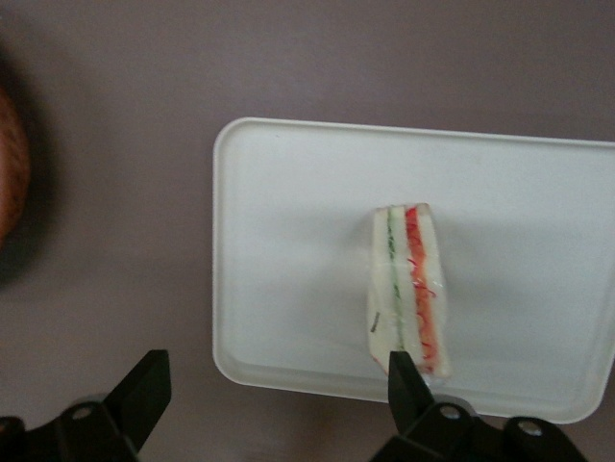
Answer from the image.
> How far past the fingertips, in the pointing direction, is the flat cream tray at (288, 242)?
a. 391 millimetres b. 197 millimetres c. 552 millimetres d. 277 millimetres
b
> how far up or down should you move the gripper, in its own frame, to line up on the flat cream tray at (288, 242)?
14 millimetres up
